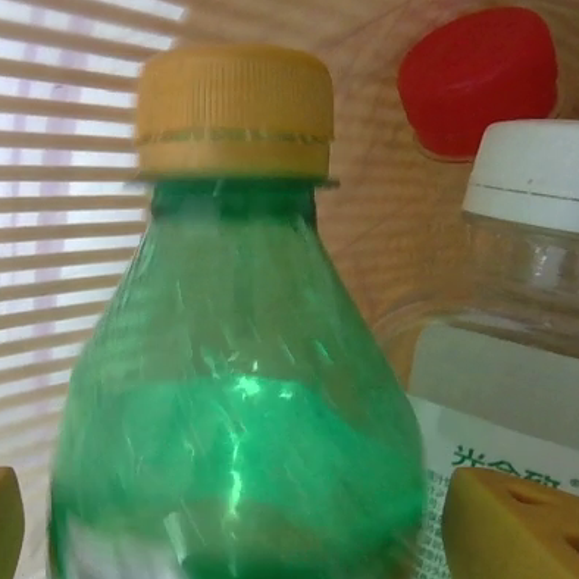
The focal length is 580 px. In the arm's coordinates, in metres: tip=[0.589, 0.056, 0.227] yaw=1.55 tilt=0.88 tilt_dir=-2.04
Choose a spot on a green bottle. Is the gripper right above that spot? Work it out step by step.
Green bottle: pixel (234, 409)
Going straight down, the gripper lands at: (234, 496)
Offset right in the picture ≈ 0.012 m
Offset up in the picture ≈ 0.020 m
Picture right, in the arm's axes = (cos(yaw), sin(yaw)) = (cos(1.55), sin(1.55)) = (0.021, 1.000)
Picture up, in the arm's axes = (-sin(yaw), cos(yaw)) = (-1.000, 0.021)
Move = offset right × picture right + offset up × picture up = 0.012 × (0.021, 1.000) + 0.020 × (-1.000, 0.021) = (-0.020, 0.012) m
New position = tip + move = (0.589, 0.056) + (-0.020, 0.012) = (0.569, 0.068) m
Length of the move = √((-0.020)² + 0.012²) = 0.023 m
Lined up (within 0.02 m)? 0.023 ≥ 0.02, so no
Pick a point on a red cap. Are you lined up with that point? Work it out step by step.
Red cap: pixel (479, 78)
Going straight down, the gripper lands at: (234, 496)
Offset right in the picture ≈ 0.007 m
Offset up in the picture ≈ 0.074 m
Picture right, in the arm's axes = (cos(yaw), sin(yaw)) = (cos(1.55), sin(1.55)) = (0.021, 1.000)
Picture up, in the arm's axes = (-sin(yaw), cos(yaw)) = (-1.000, 0.021)
Move = offset right × picture right + offset up × picture up = 0.007 × (0.021, 1.000) + 0.074 × (-1.000, 0.021) = (-0.074, 0.009) m
New position = tip + move = (0.589, 0.056) + (-0.074, 0.009) = (0.515, 0.065) m
Length of the move = √((-0.074)² + 0.009²) = 0.075 m
Lined up (within 0.02 m)? 0.075 ≥ 0.02, so no
